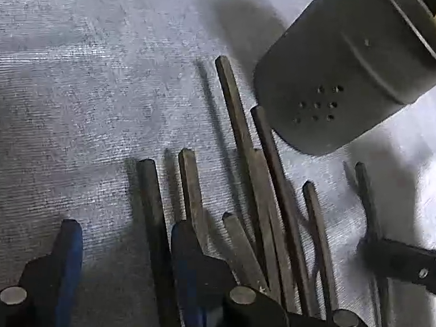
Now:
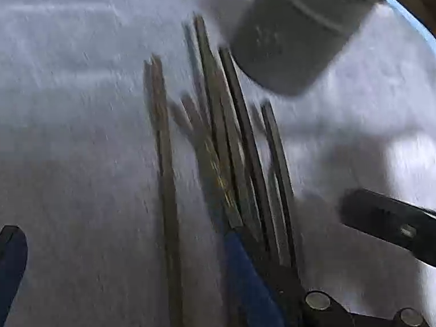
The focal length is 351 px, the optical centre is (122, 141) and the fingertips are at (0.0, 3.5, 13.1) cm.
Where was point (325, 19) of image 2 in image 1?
[391, 88]
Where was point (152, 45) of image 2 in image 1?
[159, 105]
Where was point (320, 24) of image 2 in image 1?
[384, 93]
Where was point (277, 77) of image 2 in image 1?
[316, 140]
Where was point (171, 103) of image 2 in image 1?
[207, 218]
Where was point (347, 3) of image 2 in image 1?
[422, 74]
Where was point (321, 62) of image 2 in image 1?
[368, 126]
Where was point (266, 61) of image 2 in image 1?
[307, 126]
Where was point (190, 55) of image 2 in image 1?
[214, 120]
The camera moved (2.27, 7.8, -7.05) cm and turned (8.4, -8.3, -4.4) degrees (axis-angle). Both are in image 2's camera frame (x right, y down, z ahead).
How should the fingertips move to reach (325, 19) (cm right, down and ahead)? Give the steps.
Match in image 1: (391, 88)
Lens distortion: too large to triangulate
Estimated depth: about 18.0 cm
Right of the camera: about 12.5 cm
Down from the camera: about -7.5 cm
From the fingertips = (right, down, depth) - fingertips = (12.5, -7.5, 18.0) - (0.0, 3.5, 13.1) = (12.5, -11.0, 4.9) cm
Between the fingers? no
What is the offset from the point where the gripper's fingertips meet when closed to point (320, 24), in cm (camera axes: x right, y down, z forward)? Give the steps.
Match in image 1: (384, 93)
Lens distortion: too large to triangulate
Estimated depth: about 18.4 cm
Right of the camera: about 12.2 cm
Down from the camera: about -7.2 cm
From the fingertips = (right, down, depth) - fingertips = (12.2, -7.2, 18.4) - (0.0, 3.5, 13.1) = (12.2, -10.7, 5.3) cm
Between the fingers? no
